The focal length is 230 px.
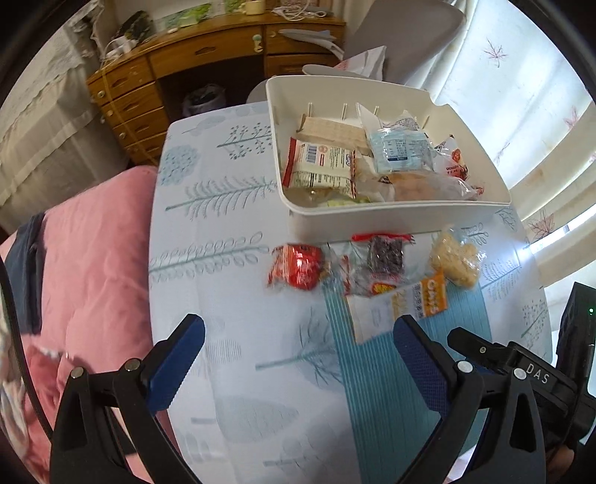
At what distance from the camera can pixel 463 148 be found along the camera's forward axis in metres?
0.279

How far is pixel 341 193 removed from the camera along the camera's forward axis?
26.0 centimetres

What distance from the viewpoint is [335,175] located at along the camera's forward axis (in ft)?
0.814

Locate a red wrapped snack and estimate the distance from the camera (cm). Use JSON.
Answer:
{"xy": [298, 266], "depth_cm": 22.3}

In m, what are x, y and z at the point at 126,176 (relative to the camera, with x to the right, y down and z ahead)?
(-0.433, -0.194, 0.443)

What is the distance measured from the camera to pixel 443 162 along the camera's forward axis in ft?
0.785

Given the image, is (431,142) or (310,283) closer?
(310,283)

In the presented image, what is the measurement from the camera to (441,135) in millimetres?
320

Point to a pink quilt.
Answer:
(93,268)

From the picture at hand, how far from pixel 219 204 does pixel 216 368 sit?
198 millimetres

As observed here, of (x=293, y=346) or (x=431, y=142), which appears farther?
(x=431, y=142)

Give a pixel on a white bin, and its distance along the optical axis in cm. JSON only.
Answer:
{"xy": [395, 218], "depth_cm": 21.4}

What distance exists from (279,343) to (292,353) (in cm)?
1.8

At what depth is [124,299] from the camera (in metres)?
0.355

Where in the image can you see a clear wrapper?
(384, 257)

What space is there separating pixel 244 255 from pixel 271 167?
5.31 inches

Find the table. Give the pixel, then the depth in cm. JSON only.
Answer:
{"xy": [209, 238], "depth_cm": 26.3}

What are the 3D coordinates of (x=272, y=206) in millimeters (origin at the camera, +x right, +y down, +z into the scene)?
(-30, -58, 282)

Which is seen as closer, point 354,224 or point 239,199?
point 354,224

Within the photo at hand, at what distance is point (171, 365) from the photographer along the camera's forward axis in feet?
0.247

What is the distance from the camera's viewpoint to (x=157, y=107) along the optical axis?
2.569 ft

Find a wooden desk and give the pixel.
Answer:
(194, 63)

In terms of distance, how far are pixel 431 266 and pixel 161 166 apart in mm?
426
